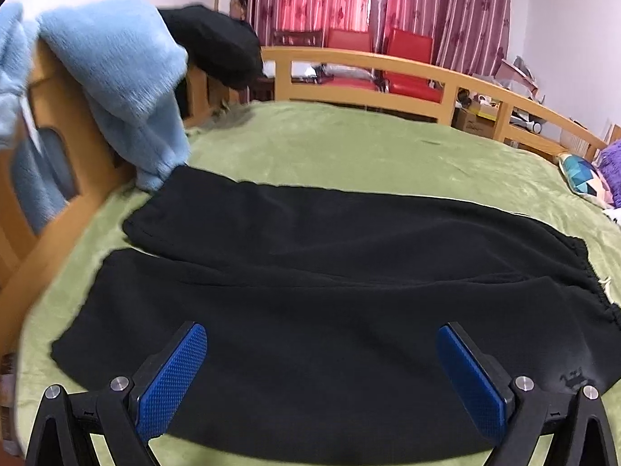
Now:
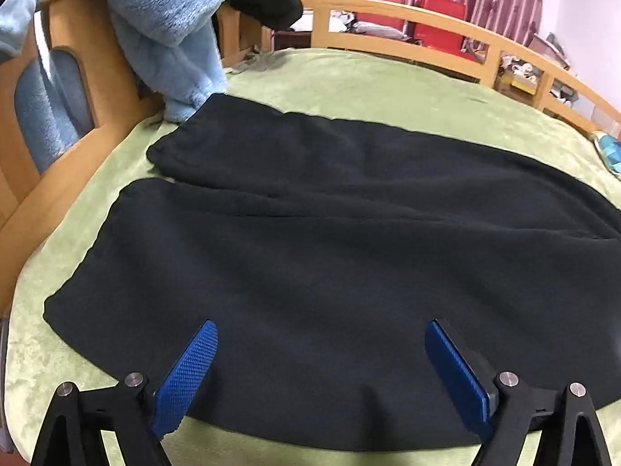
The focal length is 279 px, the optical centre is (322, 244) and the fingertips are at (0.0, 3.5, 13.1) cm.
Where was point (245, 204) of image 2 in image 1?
[201, 274]
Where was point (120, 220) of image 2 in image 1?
[103, 283]
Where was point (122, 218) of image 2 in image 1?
[105, 282]
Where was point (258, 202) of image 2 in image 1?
[210, 273]
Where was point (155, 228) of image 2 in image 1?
[129, 291]
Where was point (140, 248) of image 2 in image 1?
[119, 308]
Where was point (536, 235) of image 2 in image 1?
[456, 286]
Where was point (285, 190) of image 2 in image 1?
[232, 261]
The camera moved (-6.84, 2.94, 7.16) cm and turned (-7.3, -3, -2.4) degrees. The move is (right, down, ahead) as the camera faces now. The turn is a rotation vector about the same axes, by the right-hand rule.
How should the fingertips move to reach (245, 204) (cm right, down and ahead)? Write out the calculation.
In image 1: (201, 274)
Lens distortion: too large to triangulate
Depth by eye ≈ 26.9 cm
Right of the camera ≈ -7.6 cm
Down from the camera ≈ -4.0 cm
Offset = (right, down, depth) - fingertips = (-7.6, -4.0, 26.9) - (0.0, 3.5, 13.1) = (-7.6, -7.5, 13.8) cm
Would closing now pinch that exact spot? no
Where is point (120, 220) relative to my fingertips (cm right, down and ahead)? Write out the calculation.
In image 1: (103, 283)
Lens distortion: too large to triangulate
Depth by eye ≈ 23.0 cm
Right of the camera ≈ -20.7 cm
Down from the camera ≈ -2.5 cm
Offset = (right, down, depth) - fingertips = (-20.7, -2.5, 23.0) - (0.0, 3.5, 13.1) = (-20.7, -6.0, 9.9) cm
Would closing now pinch that exact spot? no
